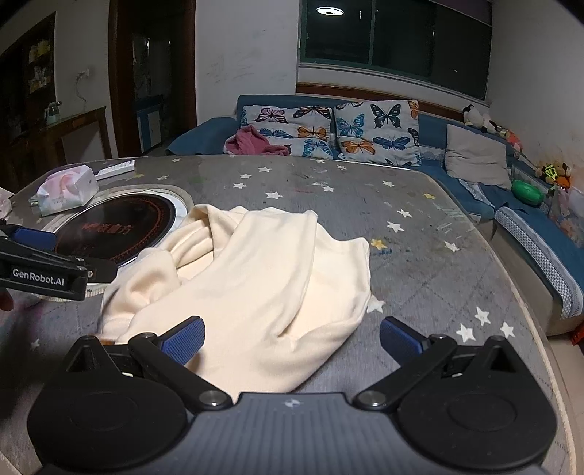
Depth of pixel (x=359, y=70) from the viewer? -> It's 77.5 inches away.
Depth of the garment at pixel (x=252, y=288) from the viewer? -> It's 9.1 inches away.
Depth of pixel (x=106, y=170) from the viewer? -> It's 20.3 inches away.
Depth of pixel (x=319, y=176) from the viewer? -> It's 20.0 inches away.
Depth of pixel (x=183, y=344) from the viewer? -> It's 4.1 inches away.
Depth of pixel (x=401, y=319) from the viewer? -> It's 9.3 inches away.
